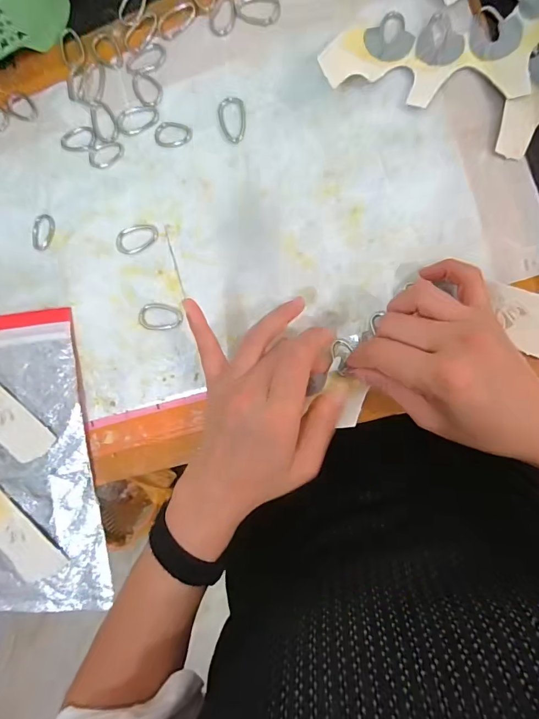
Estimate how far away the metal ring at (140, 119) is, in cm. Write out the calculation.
Endpoints: (118, 127), (158, 112)
Physical size ≈ 3.4 cm
Apparent size = √((158 − 118)² + (127 − 112)²) = 43 px
Focal length ≈ 390 px
Depth = focal length × physical size ÷ apparent size = 390 × 3.4 ÷ 43 = 30.8 cm
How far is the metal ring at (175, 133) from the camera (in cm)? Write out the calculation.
Endpoints: (154, 135), (192, 135)
Physical size ≈ 3.0 cm
Apparent size = 192 − 154 = 38 px
Depth = focal length × physical size ÷ apparent size = 390 × 3.0 ÷ 38 = 30.8 cm
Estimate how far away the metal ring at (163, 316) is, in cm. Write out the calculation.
Endpoints: (138, 316), (183, 316)
Physical size ≈ 3.5 cm
Apparent size = 183 − 138 = 45 px
Depth = focal length × physical size ÷ apparent size = 390 × 3.5 ÷ 45 = 30.3 cm
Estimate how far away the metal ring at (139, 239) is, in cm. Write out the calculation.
Endpoints: (116, 247), (158, 231)
Physical size ≈ 3.6 cm
Apparent size = √((158 − 116)² + (247 − 231)²) = 45 px
Depth = focal length × physical size ÷ apparent size = 390 × 3.6 ÷ 45 = 31.2 cm
